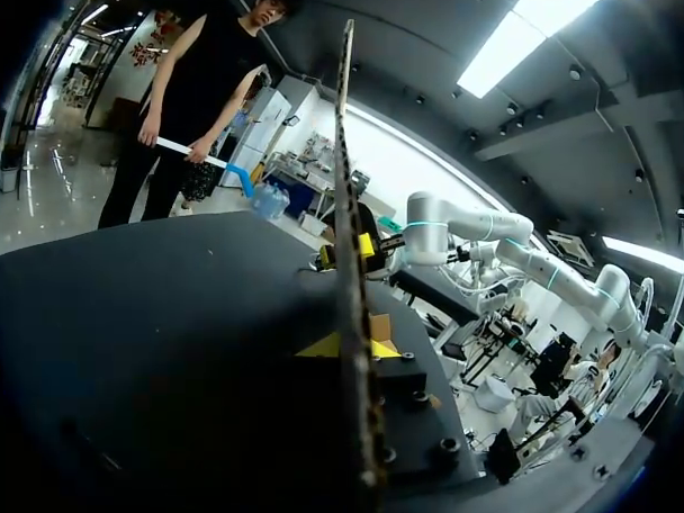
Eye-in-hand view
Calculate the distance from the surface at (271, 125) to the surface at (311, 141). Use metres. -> Roughly 1.03 m
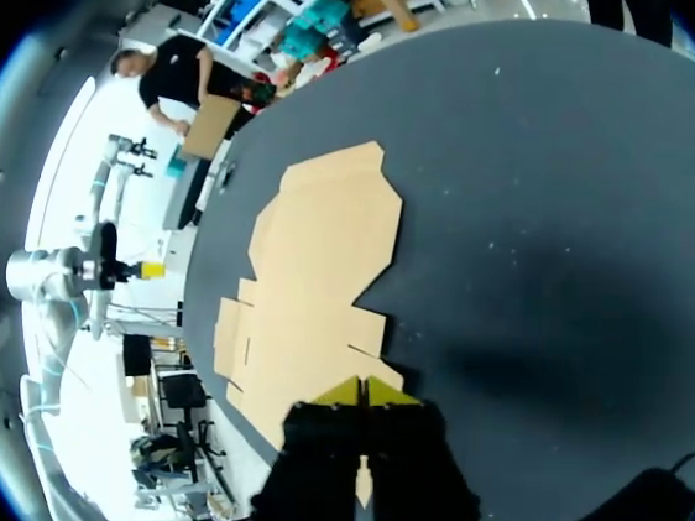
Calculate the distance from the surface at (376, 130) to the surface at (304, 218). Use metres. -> Roughly 0.14 m
